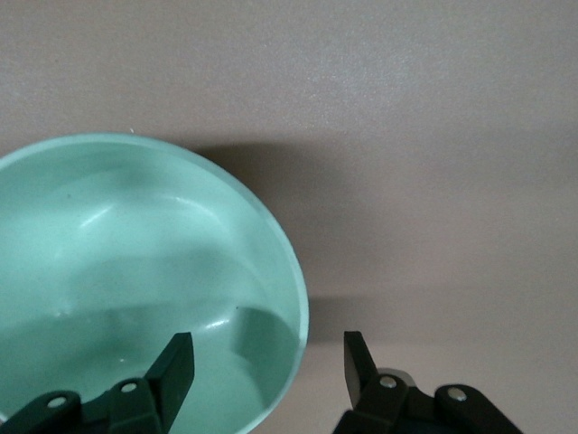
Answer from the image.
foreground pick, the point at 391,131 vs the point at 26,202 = The point at 26,202
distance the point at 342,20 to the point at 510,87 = 8 centimetres
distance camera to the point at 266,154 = 16 centimetres
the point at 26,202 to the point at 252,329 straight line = 11 centimetres
